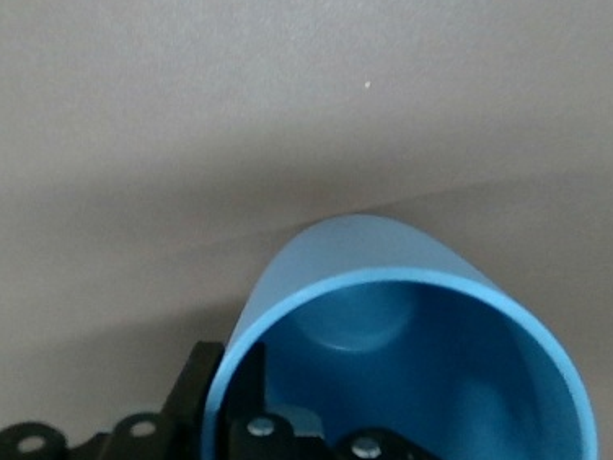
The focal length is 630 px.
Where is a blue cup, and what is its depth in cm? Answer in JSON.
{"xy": [382, 330], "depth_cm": 22.7}
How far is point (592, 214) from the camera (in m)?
0.220
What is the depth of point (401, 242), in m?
0.167
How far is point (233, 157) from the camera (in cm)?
22.1
